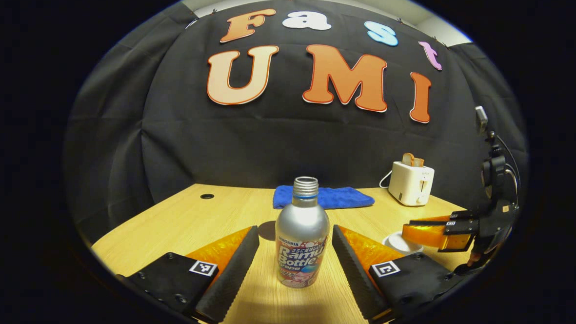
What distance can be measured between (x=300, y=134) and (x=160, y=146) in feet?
1.958

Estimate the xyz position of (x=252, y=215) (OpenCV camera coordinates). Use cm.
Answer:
(-9.9, 16.9, 40.8)

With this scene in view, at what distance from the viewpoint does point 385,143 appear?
1.820 feet

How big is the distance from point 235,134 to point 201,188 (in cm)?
28.4

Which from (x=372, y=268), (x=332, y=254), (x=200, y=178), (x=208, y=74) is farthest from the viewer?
(x=200, y=178)

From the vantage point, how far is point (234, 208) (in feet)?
1.432

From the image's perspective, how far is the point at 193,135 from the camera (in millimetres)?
520

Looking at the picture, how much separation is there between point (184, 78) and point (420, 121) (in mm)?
1026

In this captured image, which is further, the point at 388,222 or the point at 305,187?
the point at 388,222

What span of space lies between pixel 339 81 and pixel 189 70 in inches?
23.66

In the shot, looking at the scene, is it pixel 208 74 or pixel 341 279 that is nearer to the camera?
pixel 341 279

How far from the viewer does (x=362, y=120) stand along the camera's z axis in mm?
515

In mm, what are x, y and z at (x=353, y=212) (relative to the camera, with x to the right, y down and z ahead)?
(200, 178, 428)

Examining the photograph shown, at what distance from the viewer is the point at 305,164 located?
569mm

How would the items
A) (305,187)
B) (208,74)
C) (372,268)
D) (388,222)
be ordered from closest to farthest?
(372,268)
(305,187)
(388,222)
(208,74)

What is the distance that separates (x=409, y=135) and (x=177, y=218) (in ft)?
2.985

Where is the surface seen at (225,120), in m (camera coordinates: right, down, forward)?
(-0.226, -0.170, 0.512)

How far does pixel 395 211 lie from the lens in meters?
0.406

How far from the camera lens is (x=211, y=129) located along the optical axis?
51.9 cm

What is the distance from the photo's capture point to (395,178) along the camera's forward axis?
0.521 meters

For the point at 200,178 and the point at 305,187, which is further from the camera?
the point at 200,178

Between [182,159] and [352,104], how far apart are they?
0.701 metres

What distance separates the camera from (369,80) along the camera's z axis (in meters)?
0.457
